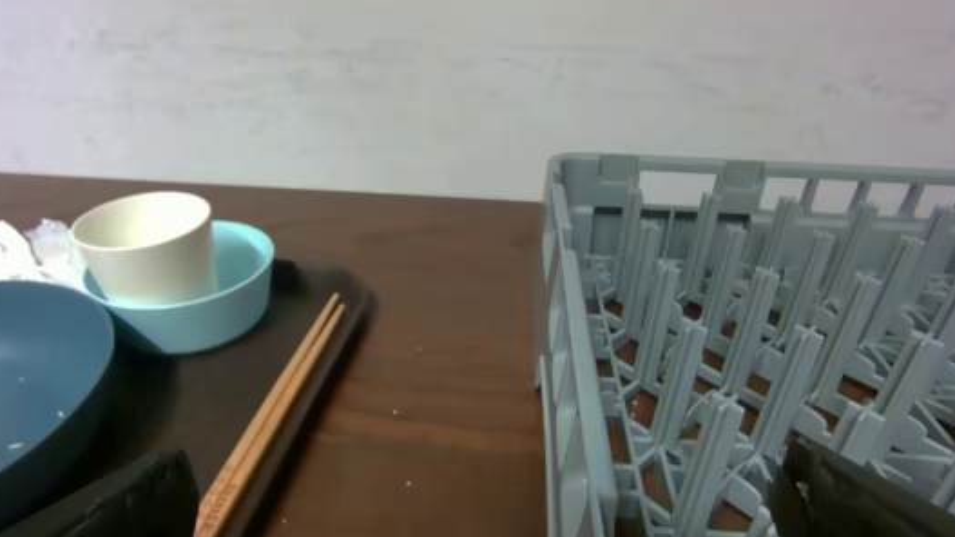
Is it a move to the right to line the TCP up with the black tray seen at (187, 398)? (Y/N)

N

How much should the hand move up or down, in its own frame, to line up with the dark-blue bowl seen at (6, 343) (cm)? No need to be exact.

down by 11 centimetres

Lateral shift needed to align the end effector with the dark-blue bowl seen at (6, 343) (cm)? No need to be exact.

left by 29 centimetres

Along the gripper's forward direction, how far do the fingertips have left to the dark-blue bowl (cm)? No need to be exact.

24 centimetres

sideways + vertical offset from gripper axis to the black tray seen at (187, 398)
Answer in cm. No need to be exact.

left by 17 centimetres; down by 14 centimetres

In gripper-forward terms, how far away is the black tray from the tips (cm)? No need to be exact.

21 centimetres

